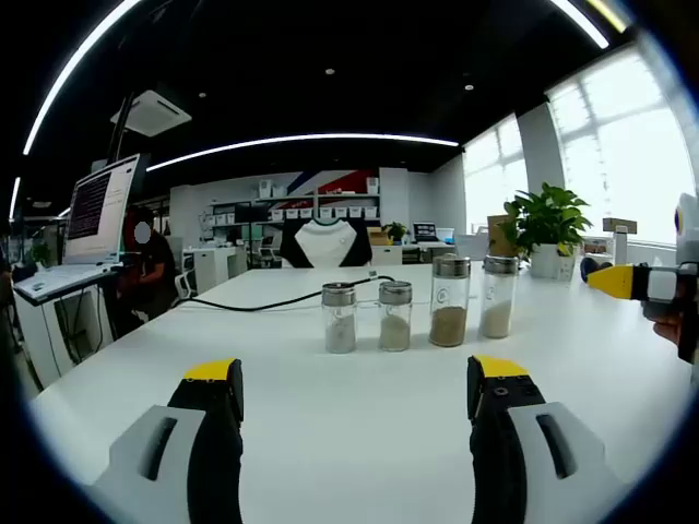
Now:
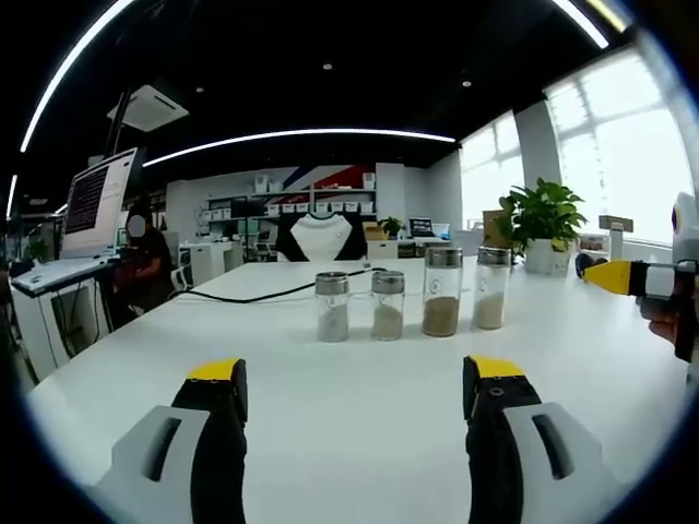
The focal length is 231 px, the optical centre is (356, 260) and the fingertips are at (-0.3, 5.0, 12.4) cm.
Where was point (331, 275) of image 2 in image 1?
[338, 286]
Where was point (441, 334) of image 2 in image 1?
[449, 344]
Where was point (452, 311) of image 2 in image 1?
[460, 321]
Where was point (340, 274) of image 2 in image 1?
[346, 285]
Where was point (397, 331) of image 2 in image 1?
[404, 342]
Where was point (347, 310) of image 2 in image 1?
[354, 320]
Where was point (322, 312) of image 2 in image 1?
[329, 323]
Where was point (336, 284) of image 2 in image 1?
[344, 296]
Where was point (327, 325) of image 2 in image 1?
[334, 336]
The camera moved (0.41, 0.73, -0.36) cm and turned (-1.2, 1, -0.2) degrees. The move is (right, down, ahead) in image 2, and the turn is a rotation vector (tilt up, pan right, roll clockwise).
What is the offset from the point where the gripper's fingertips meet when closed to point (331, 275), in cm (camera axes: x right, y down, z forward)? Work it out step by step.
Same point in image 1: (338, 286)
Lens distortion: small
Without the rotation = (338, 286) rotated by (1.2, -1, 0.2) degrees = (334, 281)
Disparity in y = 281 - 275 = 6 px, too small to triangulate
Depth ~ 30.6 cm
Right of the camera = (x - centre x) * depth / focal length = (331 - 356) * 30.6 / 231 = -3.3 cm
Down from the camera = (y - centre y) * depth / focal length = (275 - 260) * 30.6 / 231 = 2.0 cm
From the fingertips = (right, down, depth) - fingertips = (-3.3, 2.0, 30.6) - (-0.3, 5.0, 12.4) = (-3.0, -3.0, 18.2) cm
Between the fingers? no
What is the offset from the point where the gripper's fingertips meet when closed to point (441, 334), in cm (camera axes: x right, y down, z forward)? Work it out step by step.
Same point in image 1: (449, 344)
Lens distortion: small
Without the rotation = (449, 344) rotated by (1.2, -1, 0.2) degrees = (443, 338)
Disparity in y = 338 - 334 = 4 px, too small to triangulate
Depth ~ 30.0 cm
Right of the camera ~ 12.1 cm
Down from the camera ~ 10.6 cm
From the fingertips = (right, down, depth) - fingertips = (12.1, 10.6, 30.0) - (-0.3, 5.0, 12.4) = (12.4, 5.6, 17.6) cm
Between the fingers? no
